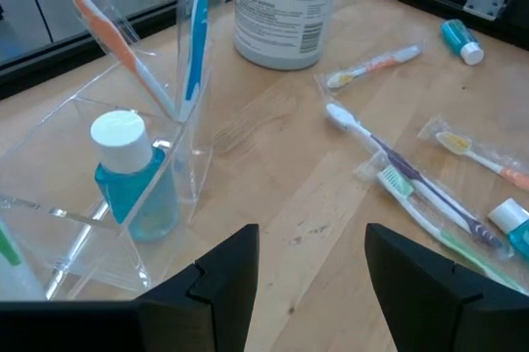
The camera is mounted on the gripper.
1. Figure out the length of the white cap at (119,128). I need it in cm.
3.0
2. Find the true width of the white cap at (119,128). I need it in cm.
2.1
3. nearer the camera? the toothbrush at (101,25) or the white cap at (119,128)
white cap
